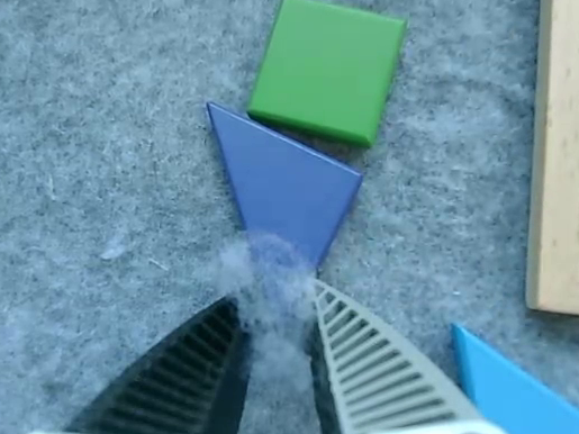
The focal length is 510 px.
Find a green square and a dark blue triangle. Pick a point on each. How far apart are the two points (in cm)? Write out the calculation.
Green square: pixel (326, 65), depth ≈ 13.3 cm
Dark blue triangle: pixel (288, 188), depth ≈ 13.0 cm
Difference in the image plane ≈ 3.4 cm
Depth difference = 13.3 − 13.0 = 0.3 cm
Total distance = √(difference in the image plane² + depth difference²) = √(3.4² + 0.3²) = 3.4 cm
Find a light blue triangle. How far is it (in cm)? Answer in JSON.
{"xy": [523, 403], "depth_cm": 11.7}
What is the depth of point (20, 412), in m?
0.137
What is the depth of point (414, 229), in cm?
13.4
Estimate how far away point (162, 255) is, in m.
0.140
